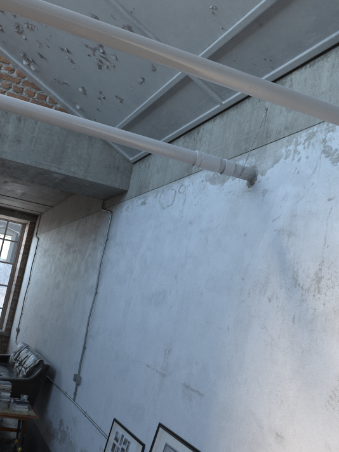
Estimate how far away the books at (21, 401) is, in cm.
754.6
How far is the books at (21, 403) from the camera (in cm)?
755.0
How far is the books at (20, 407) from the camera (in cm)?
753.3
